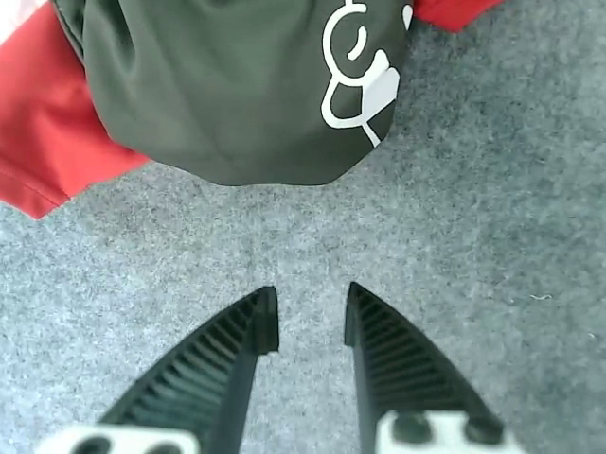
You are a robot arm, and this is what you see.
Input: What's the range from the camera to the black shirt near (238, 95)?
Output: It's 16 cm away.
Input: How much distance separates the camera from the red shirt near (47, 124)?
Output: Maybe 17 cm.
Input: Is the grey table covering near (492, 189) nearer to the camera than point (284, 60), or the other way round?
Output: Point (284, 60) is nearer.
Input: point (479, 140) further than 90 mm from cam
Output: Yes.
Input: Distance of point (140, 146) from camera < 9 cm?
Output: No.
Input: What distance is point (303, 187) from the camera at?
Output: 22 cm from the camera.
